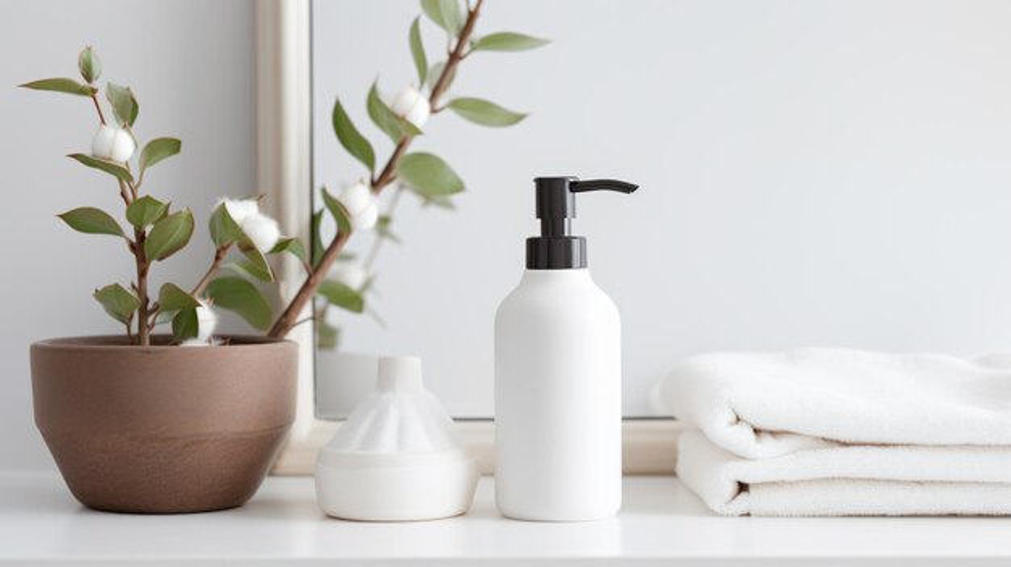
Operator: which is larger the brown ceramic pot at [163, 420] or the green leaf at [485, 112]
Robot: brown ceramic pot
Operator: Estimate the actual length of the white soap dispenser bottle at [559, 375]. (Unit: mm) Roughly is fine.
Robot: 186
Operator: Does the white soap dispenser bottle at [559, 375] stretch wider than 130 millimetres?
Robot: no
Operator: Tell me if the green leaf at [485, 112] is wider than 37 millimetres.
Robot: no
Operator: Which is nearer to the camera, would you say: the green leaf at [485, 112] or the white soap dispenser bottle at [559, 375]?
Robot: white soap dispenser bottle
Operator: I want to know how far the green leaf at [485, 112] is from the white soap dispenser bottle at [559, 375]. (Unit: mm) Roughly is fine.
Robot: 240
